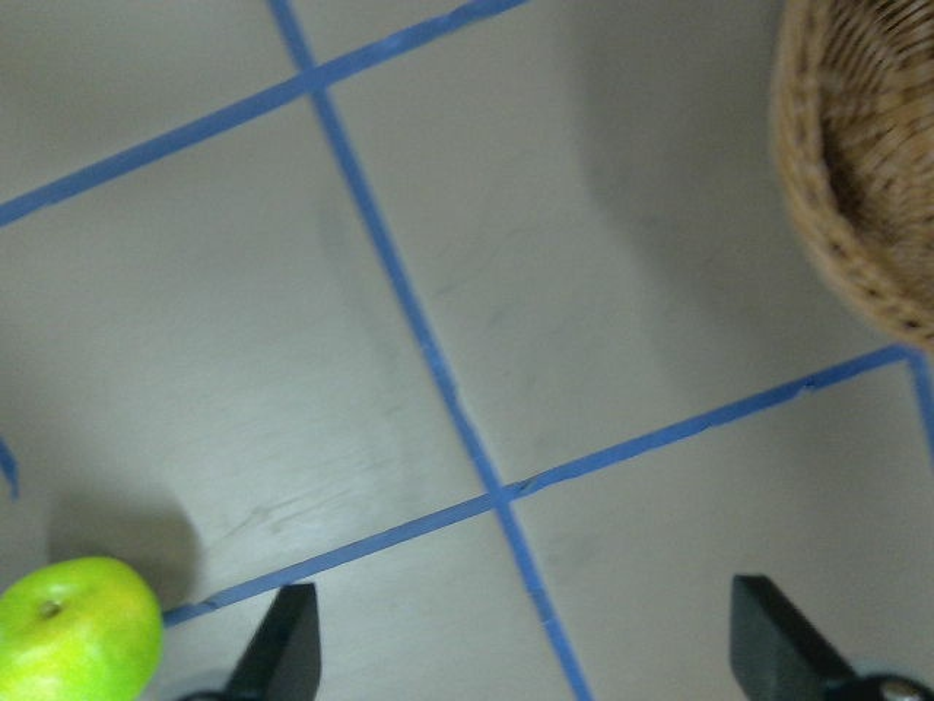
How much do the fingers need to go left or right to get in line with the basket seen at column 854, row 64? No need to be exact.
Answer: Just about 7in to the right.
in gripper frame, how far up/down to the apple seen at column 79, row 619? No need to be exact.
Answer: Shift 4in down.
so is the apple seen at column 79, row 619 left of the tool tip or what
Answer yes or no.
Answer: Yes
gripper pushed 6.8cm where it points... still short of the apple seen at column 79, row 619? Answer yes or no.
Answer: Yes
